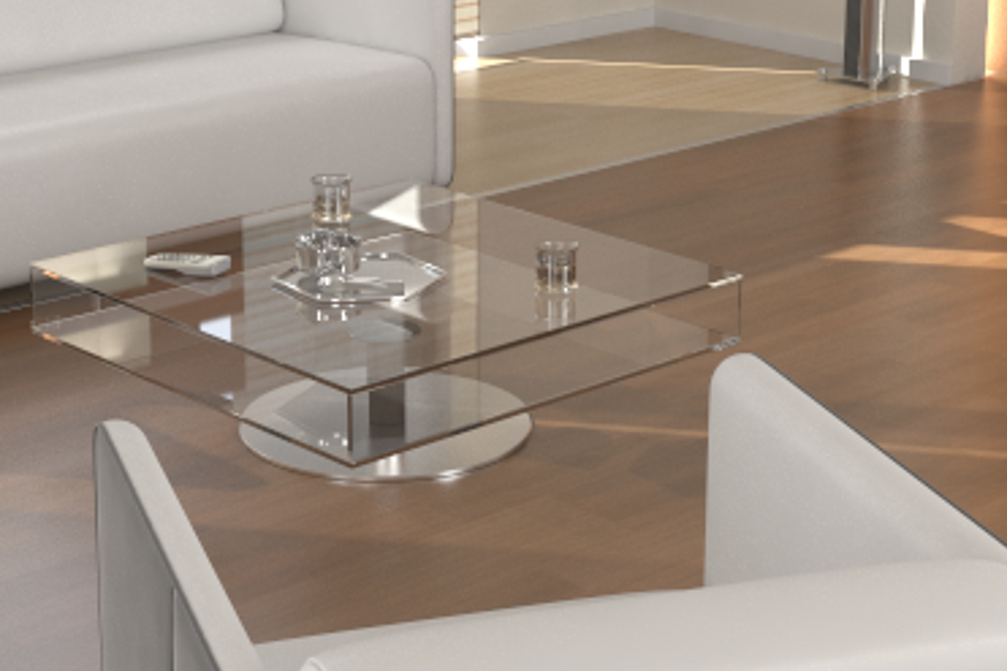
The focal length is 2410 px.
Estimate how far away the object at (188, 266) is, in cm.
426.5
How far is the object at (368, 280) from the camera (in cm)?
421.9
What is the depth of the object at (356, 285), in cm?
415.0
